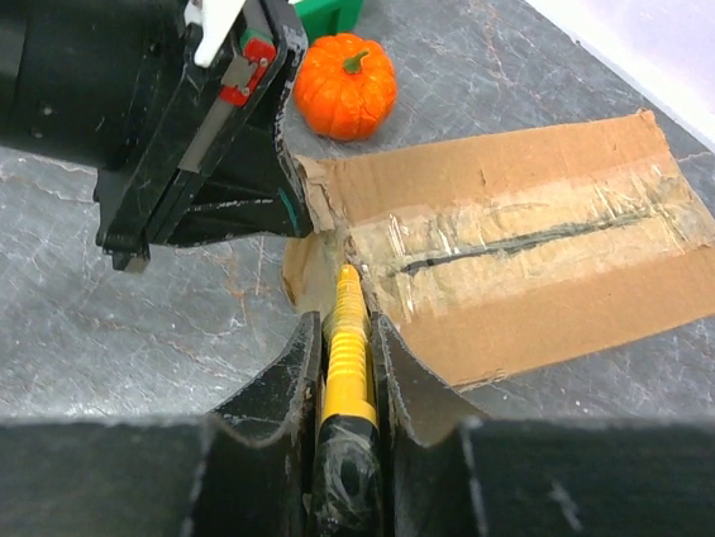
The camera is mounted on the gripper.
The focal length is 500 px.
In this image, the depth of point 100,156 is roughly 14.5 centimetres.
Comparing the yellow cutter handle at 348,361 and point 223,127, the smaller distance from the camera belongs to the yellow cutter handle at 348,361.
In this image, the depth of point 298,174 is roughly 21.3 centimetres.
